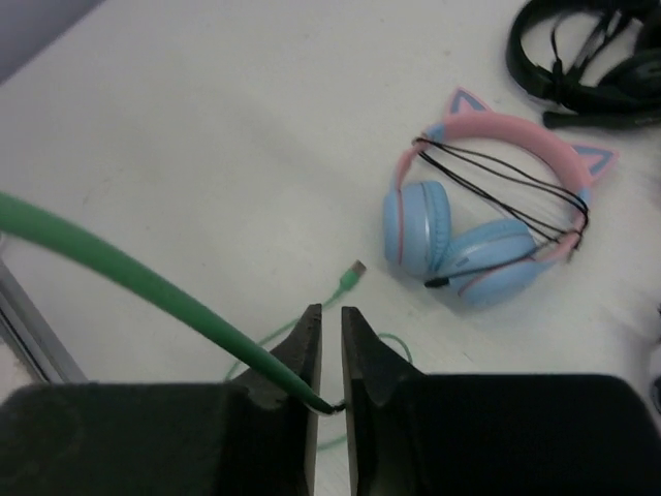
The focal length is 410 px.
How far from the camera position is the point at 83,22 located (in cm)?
59.2

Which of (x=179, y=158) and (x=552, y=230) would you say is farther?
(x=179, y=158)

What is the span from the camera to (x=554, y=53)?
0.444 meters

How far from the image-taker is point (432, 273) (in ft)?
1.143

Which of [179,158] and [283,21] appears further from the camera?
[283,21]

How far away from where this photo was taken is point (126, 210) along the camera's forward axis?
0.468m

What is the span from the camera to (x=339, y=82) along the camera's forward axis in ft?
1.598

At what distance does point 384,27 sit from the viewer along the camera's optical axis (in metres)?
0.507

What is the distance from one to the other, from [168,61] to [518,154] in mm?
457

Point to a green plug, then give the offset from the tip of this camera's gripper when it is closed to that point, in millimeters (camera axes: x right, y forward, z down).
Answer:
[356, 271], offset (23, 256, -3)

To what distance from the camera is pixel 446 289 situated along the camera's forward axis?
387 millimetres

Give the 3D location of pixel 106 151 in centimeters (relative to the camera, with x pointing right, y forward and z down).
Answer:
(-28.5, 50.2, -12.4)

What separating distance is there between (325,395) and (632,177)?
0.366 metres

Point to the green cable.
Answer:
(134,274)

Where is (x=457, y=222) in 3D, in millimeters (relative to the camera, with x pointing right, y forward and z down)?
(121, 404, -28)

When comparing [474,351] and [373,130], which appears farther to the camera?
[373,130]

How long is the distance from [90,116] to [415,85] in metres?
0.418

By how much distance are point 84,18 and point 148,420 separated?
0.758 m

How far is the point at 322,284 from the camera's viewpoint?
0.406 meters
